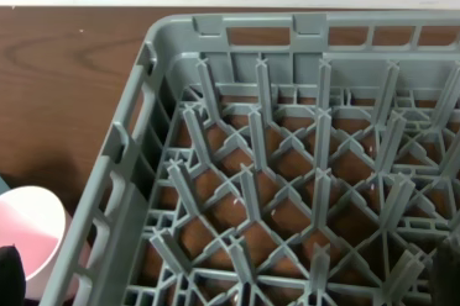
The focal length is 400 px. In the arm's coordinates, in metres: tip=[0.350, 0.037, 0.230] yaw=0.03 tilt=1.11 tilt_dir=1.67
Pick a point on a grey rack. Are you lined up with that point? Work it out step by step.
Grey rack: pixel (205, 48)
Spot straight below the gripper: below the image
Offset right in the image ≈ -0.048 m
Offset up in the image ≈ 0.287 m
Image right, in the arm's axes = (cos(yaw), sin(yaw)) = (cos(0.03), sin(0.03)) = (1.000, 0.030)
Image up, in the arm's axes = (-sin(yaw), cos(yaw)) = (-0.030, 1.000)
Move = offset right × image right + offset up × image up = -0.048 × (1.000, 0.030) + 0.287 × (-0.030, 1.000) = (-0.057, 0.286) m
Goal = tip + move = (0.350, 0.037) + (-0.057, 0.286) = (0.293, 0.323) m
Length of the move = √((-0.057)² + 0.286²) = 0.292 m
Lined up (within 0.02 m)? 0.292 ≥ 0.02, so no
